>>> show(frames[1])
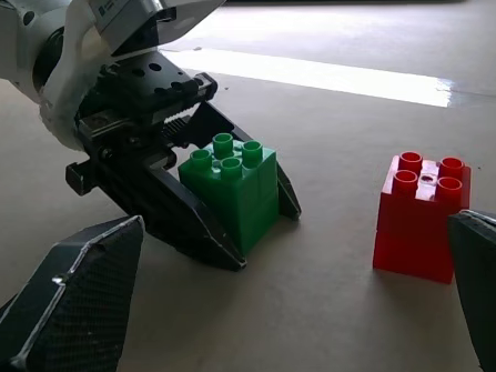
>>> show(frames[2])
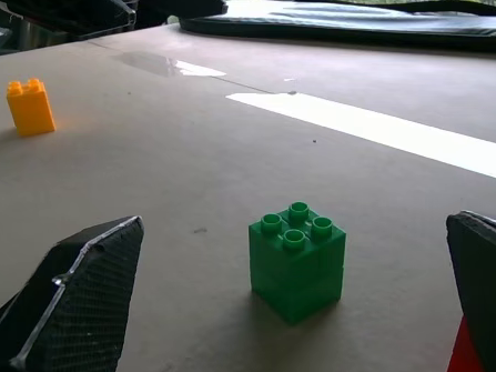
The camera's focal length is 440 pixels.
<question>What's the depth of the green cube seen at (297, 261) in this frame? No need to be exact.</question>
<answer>Approximately 180 millimeters</answer>
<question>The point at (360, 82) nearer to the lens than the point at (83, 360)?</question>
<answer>No</answer>
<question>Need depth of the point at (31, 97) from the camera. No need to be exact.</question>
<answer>Approximately 378 millimeters</answer>
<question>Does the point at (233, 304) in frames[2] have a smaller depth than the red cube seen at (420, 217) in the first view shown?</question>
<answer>No</answer>
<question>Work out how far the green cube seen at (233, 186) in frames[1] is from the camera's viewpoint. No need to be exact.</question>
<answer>Approximately 181 millimeters</answer>
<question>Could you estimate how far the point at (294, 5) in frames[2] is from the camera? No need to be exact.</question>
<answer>Approximately 743 millimeters</answer>
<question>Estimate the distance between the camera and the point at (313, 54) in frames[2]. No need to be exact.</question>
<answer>Approximately 585 millimeters</answer>
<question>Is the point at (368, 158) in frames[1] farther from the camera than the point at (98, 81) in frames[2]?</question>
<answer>No</answer>
